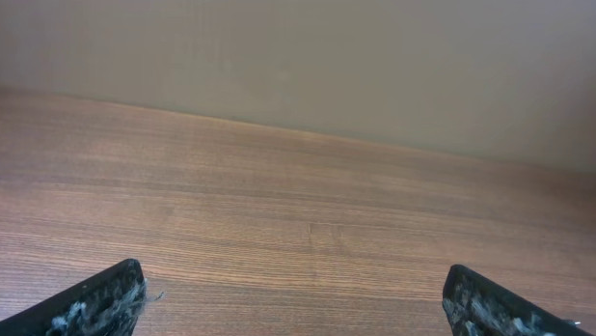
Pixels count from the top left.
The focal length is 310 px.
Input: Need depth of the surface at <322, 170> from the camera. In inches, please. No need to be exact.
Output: 20 inches
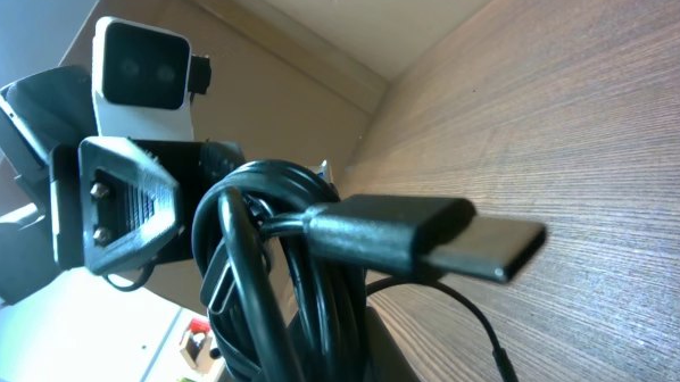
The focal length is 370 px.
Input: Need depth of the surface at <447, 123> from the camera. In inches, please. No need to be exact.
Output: 21 inches
